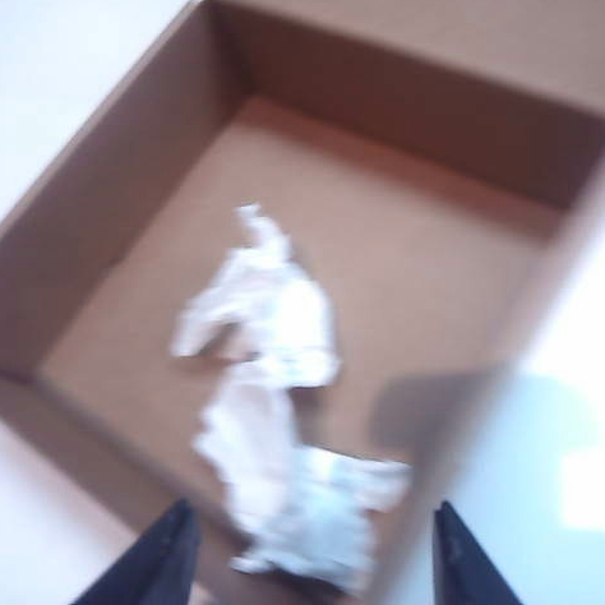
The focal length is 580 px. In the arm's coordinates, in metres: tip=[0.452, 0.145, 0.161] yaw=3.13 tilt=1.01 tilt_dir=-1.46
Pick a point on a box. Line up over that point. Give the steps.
Box: pixel (421, 135)
Spot straight below the gripper: (417, 553)
Offset right in the image ≈ 0.009 m
Offset up in the image ≈ 0.165 m
Image right, in the arm's axes = (cos(yaw), sin(yaw)) = (cos(3.13), sin(3.13)) = (-1.000, 0.012)
Image up, in the arm's axes = (-sin(yaw), cos(yaw)) = (-0.012, -1.000)
Move = offset right × image right + offset up × image up = 0.009 × (-1.000, 0.012) + 0.165 × (-0.012, -1.000) = (-0.011, -0.165) m
Goal = tip + move = (0.452, 0.145) + (-0.011, -0.165) = (0.441, -0.020) m
Length of the move = √((-0.011)² + (-0.165)²) = 0.165 m
Already lined up (within 0.02 m)? 0.165 ≥ 0.02, so no
